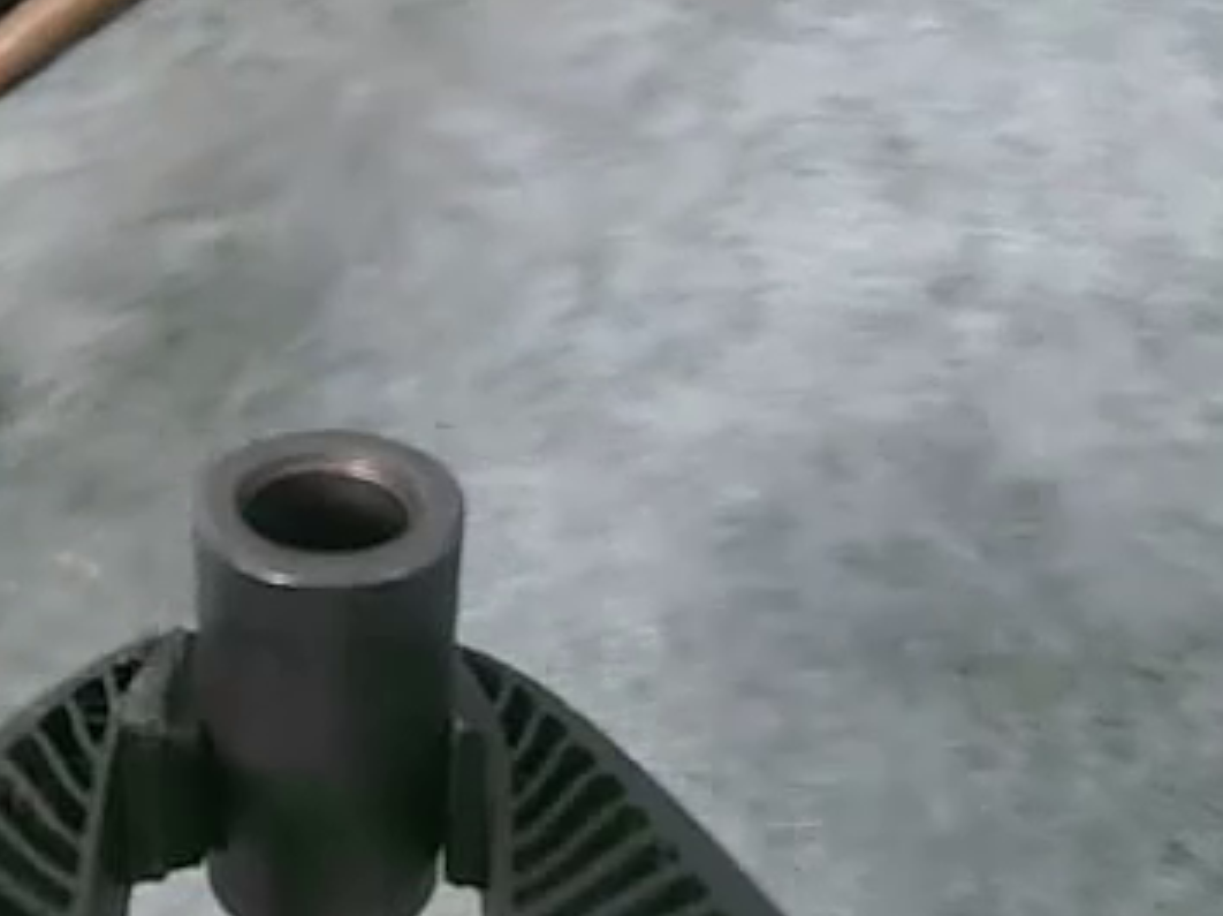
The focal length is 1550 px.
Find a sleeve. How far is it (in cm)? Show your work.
Pixel: (329, 641)
Endpoints: (190, 681), (449, 699)
Size in the image = sqrt((449 - 190)^2 + (699 - 681)^2) = 260 px
Actual size: about 1.9 cm
Depth = focal length * actual size / size in the image = 1550 * 1.9 / 260 = 11.3 cm
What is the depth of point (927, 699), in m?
0.21
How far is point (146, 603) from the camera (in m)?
0.25
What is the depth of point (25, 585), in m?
0.25
